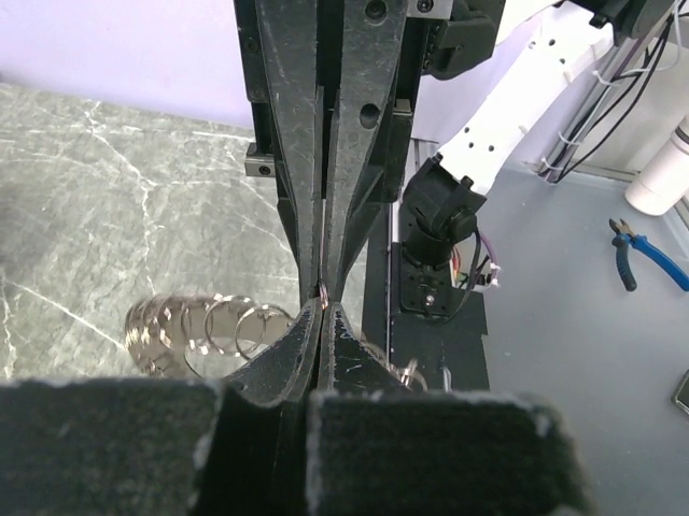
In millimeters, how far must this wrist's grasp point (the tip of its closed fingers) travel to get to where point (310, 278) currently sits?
13

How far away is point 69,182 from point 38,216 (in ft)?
0.236

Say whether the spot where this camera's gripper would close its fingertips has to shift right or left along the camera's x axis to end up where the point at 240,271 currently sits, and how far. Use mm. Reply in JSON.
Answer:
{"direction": "left", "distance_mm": 123}

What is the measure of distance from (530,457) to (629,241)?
2.522 feet

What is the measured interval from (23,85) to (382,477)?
3.070 ft

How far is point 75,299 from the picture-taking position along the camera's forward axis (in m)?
0.472

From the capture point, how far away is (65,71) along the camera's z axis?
73.6 centimetres

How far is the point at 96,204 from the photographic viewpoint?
22.33 inches

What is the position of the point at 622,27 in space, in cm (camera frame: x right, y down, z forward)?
(25.8, -21.5, 38.4)

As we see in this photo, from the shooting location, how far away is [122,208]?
0.570 m

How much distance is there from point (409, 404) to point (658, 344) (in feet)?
2.210

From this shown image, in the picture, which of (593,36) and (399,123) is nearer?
(399,123)

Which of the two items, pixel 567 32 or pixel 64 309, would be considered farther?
pixel 64 309

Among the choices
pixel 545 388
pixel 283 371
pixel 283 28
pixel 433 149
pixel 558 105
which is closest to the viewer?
pixel 283 371

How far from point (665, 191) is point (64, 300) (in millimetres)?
911

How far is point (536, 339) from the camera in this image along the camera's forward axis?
1.736 ft

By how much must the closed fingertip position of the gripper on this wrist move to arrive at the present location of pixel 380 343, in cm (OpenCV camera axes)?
(5.0, 8.0, 34.8)

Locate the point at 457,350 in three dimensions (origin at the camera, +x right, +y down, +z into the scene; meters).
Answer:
(0.135, 0.107, 0.500)

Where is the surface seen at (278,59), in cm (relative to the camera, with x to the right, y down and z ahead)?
(-2.2, -6.9, 14.3)

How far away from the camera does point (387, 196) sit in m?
0.207

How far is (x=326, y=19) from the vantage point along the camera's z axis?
0.488ft

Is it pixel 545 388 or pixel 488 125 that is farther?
pixel 545 388

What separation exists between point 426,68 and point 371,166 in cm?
4.8

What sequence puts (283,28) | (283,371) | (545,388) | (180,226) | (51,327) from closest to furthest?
(283,371), (283,28), (51,327), (545,388), (180,226)

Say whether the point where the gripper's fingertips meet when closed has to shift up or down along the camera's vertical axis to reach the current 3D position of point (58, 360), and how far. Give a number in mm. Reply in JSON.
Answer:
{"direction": "down", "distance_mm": 84}

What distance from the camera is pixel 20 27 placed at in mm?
687

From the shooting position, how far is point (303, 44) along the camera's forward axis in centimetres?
14.1
